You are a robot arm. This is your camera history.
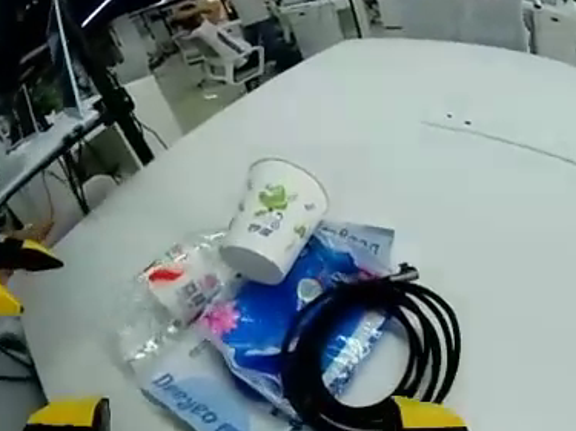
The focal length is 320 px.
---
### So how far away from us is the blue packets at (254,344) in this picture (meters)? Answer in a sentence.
That's 0.199 m.

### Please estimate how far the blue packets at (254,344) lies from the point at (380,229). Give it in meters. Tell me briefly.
~0.137 m

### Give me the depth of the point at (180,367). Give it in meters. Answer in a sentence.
It's 0.215 m away.

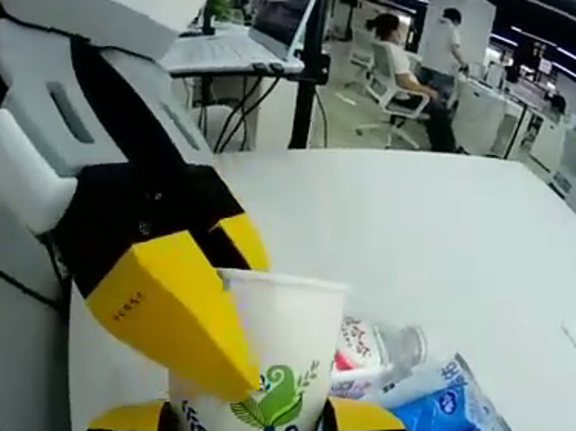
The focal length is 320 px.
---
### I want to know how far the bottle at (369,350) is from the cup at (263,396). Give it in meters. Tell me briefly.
Around 0.136 m, point to point.

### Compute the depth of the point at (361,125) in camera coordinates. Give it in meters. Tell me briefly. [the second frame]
Roughly 3.094 m.

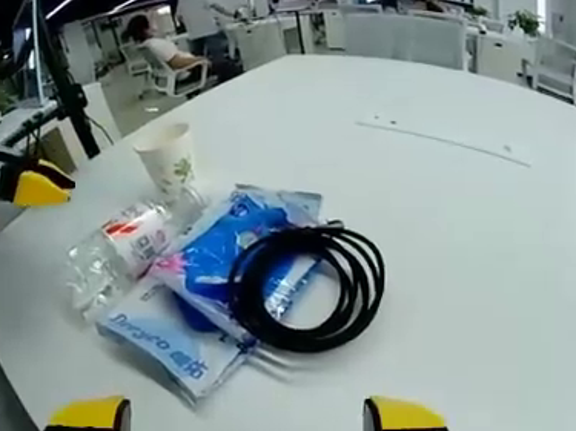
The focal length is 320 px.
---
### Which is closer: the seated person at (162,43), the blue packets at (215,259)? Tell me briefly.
the blue packets

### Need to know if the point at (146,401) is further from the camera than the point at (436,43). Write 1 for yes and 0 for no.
0

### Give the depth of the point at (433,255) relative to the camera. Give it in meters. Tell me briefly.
Looks like 0.272 m.

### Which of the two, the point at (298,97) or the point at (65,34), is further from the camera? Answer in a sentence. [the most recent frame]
That's the point at (65,34).

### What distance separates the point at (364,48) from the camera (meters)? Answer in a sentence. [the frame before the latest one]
It's roughly 4.194 m from the lens.

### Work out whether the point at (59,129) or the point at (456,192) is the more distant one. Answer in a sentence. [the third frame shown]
The point at (59,129) sits farther back.

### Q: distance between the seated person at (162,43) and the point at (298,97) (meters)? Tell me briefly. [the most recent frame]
About 2.129 m.

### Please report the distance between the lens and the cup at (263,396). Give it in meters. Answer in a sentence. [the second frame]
The cup at (263,396) sits about 0.077 m away.

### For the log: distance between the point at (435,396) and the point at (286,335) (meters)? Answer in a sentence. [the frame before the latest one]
I'd say 0.201 m.

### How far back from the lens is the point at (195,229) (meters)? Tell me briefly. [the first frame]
About 0.377 m from the camera.

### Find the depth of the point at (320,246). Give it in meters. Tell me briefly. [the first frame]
Roughly 0.266 m from the viewpoint.

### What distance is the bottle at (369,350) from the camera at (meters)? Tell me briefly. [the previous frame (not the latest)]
0.194 m or so.

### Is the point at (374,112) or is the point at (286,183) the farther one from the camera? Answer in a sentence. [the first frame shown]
The point at (374,112) sits farther back.

